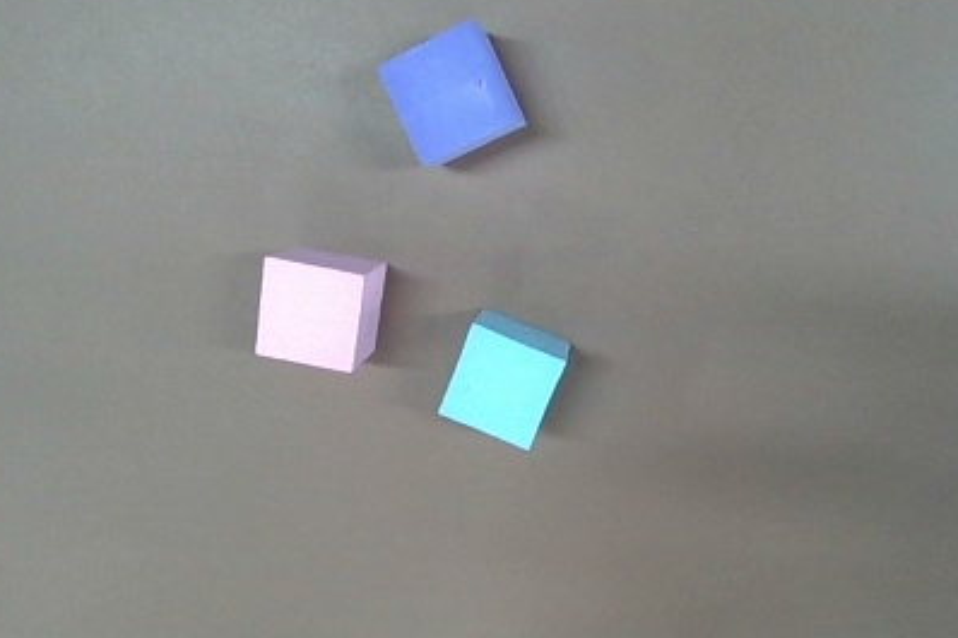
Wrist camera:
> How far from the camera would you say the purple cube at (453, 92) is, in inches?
20.3 inches
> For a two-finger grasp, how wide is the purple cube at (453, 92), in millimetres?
64 millimetres
